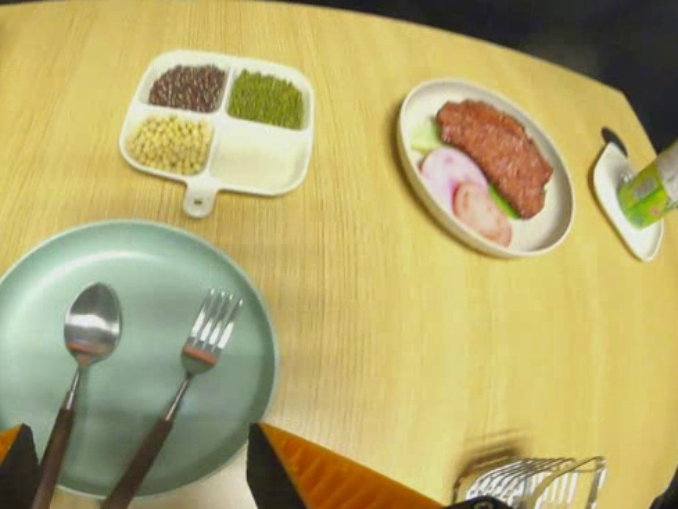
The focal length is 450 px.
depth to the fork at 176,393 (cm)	28
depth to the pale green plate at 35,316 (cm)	26
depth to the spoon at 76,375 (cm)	25
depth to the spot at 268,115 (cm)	39
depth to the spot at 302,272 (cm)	35
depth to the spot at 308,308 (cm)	34
